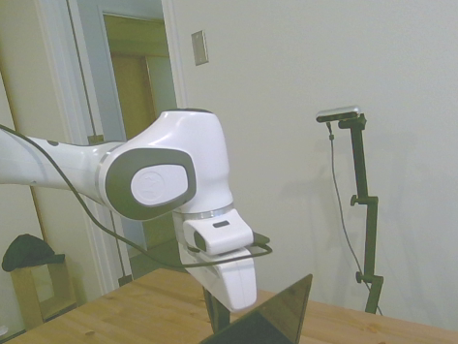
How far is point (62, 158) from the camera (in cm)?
49.8
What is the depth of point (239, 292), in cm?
46.8
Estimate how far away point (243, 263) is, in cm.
46.9
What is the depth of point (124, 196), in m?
0.426
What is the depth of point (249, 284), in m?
0.472
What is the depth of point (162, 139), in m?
0.452
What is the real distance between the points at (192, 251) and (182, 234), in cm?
3.3
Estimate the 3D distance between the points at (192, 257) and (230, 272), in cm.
12.9
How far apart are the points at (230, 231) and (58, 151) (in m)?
0.246
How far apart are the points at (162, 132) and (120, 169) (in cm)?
7.2
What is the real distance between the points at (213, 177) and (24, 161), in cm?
23.4
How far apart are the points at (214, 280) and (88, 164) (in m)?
0.228
